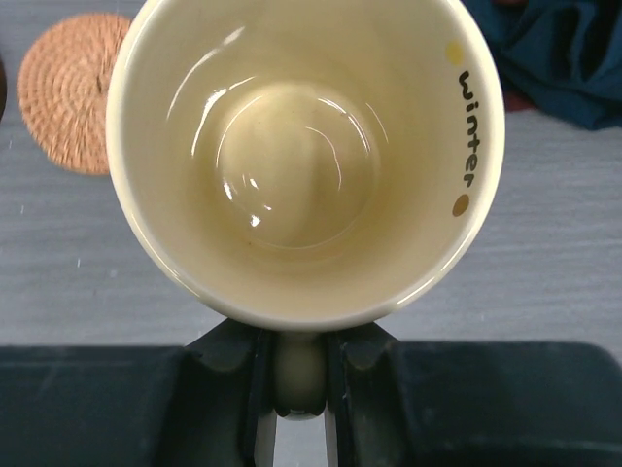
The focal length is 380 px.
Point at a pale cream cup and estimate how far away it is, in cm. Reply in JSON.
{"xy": [305, 148], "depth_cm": 12.7}
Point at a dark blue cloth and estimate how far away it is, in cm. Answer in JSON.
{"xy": [556, 49], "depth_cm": 21.1}
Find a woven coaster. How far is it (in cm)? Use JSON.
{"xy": [65, 70], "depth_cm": 22.9}
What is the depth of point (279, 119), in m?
0.13
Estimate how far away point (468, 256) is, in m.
0.26
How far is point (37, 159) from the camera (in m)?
0.23
